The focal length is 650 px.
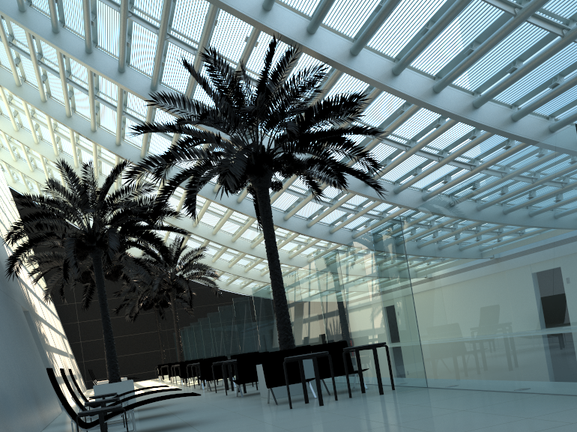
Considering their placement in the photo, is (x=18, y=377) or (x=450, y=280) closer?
(x=450, y=280)

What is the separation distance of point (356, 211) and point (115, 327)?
23.3m

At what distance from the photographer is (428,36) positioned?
40.8ft

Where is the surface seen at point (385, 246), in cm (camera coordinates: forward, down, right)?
(988, 47, 147)

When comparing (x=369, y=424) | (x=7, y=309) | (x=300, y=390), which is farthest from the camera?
(x=7, y=309)

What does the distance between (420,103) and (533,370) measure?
316 inches

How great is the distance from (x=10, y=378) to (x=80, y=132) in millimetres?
14361

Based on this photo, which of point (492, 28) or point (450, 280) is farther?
point (492, 28)

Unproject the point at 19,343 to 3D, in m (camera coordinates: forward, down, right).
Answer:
(14.59, 2.87, -6.07)

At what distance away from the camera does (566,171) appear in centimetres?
651

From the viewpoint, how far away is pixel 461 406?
7.02 metres

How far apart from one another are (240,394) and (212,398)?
0.70 metres

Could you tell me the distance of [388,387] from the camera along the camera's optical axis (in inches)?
417

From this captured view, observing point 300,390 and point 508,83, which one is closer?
point 300,390

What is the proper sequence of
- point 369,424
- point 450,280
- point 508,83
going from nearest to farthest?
point 369,424 < point 450,280 < point 508,83

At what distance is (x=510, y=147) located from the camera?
16.0 metres

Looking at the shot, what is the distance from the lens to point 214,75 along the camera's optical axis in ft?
40.9

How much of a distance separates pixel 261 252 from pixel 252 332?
11.0 m

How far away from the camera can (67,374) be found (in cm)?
2697

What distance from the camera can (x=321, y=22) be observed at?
13.2 m

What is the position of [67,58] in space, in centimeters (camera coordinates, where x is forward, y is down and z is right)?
(2064, -466, -663)

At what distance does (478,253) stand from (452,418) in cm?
247

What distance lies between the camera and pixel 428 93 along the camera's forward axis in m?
14.0
